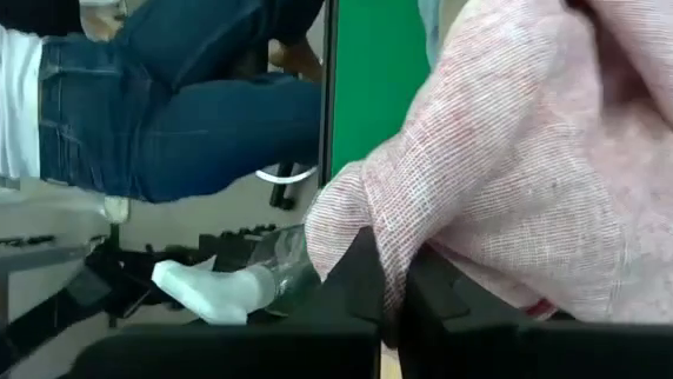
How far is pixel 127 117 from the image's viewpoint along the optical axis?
713mm

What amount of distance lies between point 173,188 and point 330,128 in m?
0.413

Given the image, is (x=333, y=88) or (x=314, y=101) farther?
(x=314, y=101)

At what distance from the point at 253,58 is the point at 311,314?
810 mm

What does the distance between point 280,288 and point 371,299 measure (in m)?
0.252

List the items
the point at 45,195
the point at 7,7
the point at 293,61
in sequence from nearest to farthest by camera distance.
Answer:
the point at 7,7 → the point at 293,61 → the point at 45,195

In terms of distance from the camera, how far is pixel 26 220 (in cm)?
248.8

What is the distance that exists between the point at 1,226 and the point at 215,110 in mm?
2543

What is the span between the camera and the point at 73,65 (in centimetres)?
69.1

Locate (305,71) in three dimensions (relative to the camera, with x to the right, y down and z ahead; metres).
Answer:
(-0.093, -0.356, 1.147)

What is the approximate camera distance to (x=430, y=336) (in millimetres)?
69

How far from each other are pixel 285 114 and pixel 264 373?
0.721 m

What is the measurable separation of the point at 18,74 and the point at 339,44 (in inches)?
23.27

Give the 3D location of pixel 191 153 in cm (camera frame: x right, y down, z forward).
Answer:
(-27.2, -6.8, 72.6)

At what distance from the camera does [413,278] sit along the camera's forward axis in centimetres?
7.7

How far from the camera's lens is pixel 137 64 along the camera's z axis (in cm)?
73.6

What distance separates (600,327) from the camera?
0.035 metres

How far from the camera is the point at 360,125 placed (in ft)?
1.567

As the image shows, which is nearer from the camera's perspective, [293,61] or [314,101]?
[314,101]

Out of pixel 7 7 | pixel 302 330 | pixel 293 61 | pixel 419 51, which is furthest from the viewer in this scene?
pixel 293 61

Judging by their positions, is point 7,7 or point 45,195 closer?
point 7,7

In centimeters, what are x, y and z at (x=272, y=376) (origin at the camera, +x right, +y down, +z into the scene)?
(-0.6, 1.8, 3.7)

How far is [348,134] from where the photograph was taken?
48.6cm
